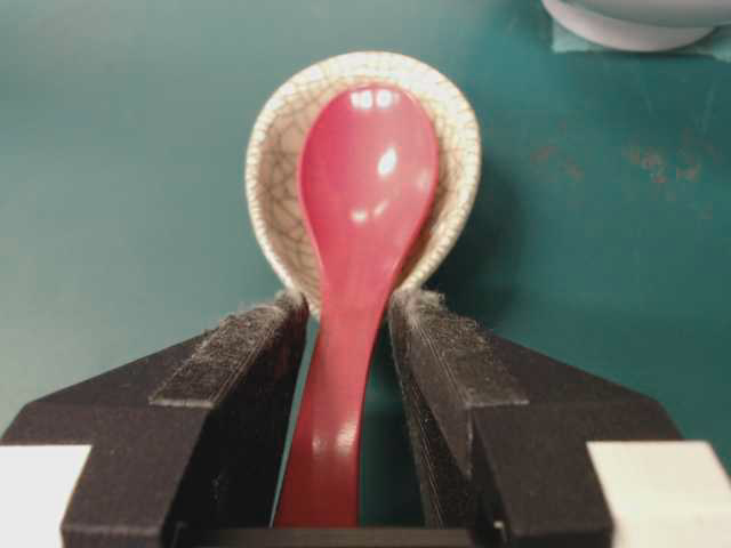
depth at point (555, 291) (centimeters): 19.9
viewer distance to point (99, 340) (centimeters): 20.0
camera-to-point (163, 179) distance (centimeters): 23.0
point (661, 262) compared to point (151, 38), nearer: point (661, 262)
